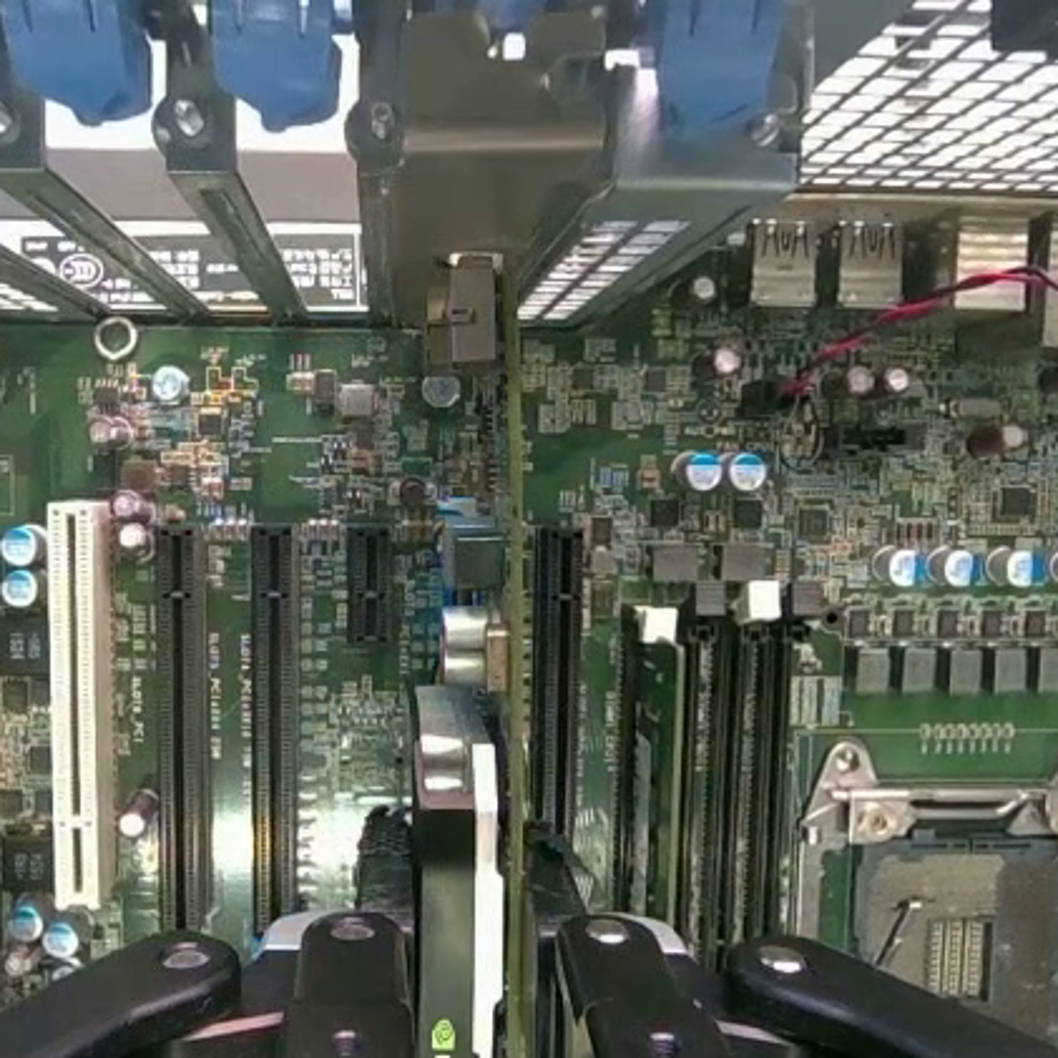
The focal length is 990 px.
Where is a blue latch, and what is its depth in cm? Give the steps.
Pixel: (74, 18)
Opposite edges: (6, 36), (136, 10)
Apparent span = sqrt((136 - 6)**2 + (36 - 10)**2) = 133 px
Real span ~ 1.2 cm
Distance from the camera = focal length * real span / apparent span = 990 * 1.2 / 133 = 8.9 cm
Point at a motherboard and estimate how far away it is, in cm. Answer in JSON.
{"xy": [290, 436], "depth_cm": 21.5}
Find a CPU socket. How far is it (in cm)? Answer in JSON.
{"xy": [953, 898], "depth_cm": 22.5}
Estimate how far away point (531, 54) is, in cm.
10.0
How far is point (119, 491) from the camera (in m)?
0.213
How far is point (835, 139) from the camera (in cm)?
15.2
